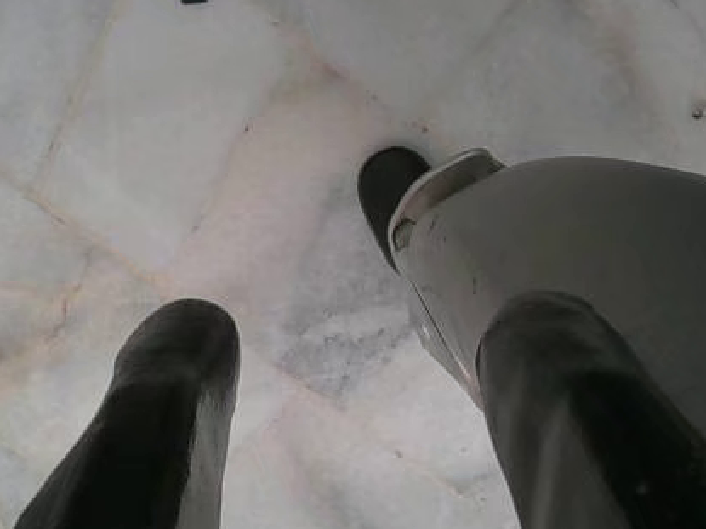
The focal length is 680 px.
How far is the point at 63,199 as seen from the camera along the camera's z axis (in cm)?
57.7

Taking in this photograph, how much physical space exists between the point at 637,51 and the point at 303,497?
0.48m

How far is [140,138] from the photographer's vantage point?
568 millimetres

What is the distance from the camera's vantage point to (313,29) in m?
0.56

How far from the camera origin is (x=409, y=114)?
570mm

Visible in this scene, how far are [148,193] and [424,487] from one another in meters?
0.36

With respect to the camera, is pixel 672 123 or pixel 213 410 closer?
pixel 213 410

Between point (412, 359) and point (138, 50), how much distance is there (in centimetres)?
34.7

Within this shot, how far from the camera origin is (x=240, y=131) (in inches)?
22.38

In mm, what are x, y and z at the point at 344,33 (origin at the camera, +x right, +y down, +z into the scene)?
(-7, -182, 556)

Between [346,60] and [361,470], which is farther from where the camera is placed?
[361,470]

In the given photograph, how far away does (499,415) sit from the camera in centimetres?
9.6

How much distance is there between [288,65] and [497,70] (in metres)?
0.17

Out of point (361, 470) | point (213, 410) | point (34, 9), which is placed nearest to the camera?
point (213, 410)

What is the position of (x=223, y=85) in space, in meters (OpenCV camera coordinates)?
(-0.105, -0.144, 0.561)

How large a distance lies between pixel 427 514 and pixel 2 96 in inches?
20.80

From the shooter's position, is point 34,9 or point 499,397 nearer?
point 499,397

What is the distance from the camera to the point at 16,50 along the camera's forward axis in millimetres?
553

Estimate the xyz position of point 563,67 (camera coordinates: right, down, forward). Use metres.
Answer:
(0.167, -0.155, 0.564)

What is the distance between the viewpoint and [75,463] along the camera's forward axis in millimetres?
64

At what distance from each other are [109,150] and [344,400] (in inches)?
11.73

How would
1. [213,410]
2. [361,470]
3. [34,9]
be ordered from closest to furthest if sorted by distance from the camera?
[213,410] → [34,9] → [361,470]

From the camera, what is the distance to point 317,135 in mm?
571
